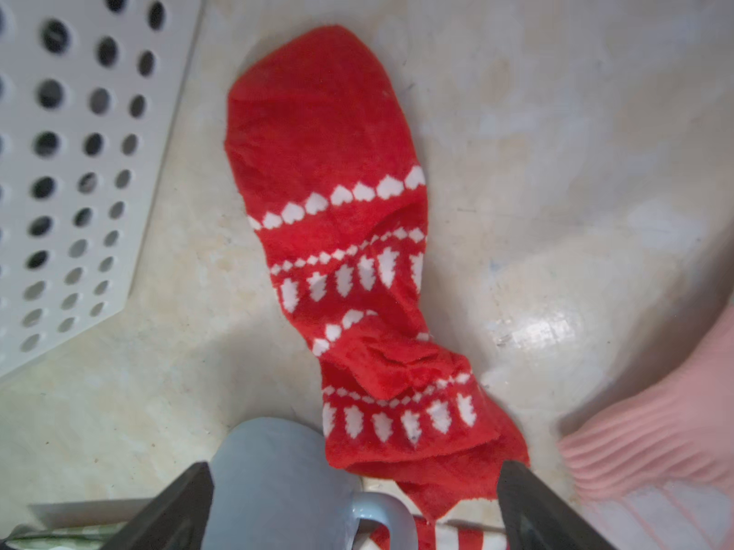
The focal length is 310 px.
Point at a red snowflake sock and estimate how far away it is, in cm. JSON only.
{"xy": [319, 140], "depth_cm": 12.3}
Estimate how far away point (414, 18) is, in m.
0.11
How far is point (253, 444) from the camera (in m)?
0.18
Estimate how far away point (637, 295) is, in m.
0.12
